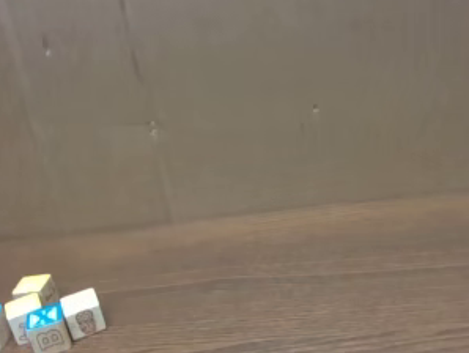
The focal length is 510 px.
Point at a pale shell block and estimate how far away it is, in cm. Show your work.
Pixel: (81, 306)
Endpoints: (76, 294), (89, 334)
Span in pixels = sqrt((89 - 76)^2 + (334 - 294)^2) = 42 px
True span: about 3.8 cm
Distance from the camera = focal length * true span / span in pixels = 510 * 3.8 / 42 = 46.1 cm
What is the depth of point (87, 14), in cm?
56.0
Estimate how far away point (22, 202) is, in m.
0.67
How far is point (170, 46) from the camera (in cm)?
56.7
